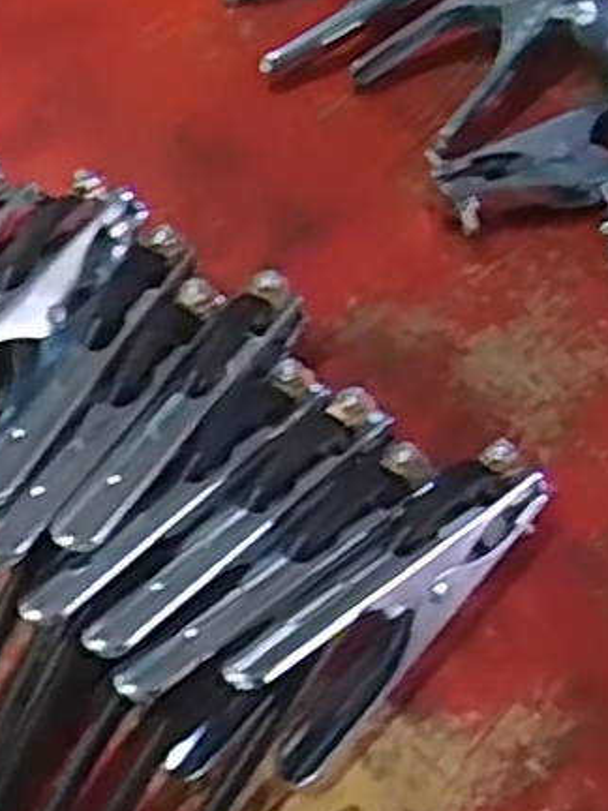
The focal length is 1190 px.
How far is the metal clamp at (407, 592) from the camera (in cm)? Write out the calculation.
Opposite edges: (286, 728), (552, 489)
Physical size ~ 12.5 cm
Size in the image = sqrt((552 - 286)**2 + (728 - 489)**2) = 358 px
Distance = focal length * physical size / size in the image = 1190 * 12.5 / 358 = 41.6 cm
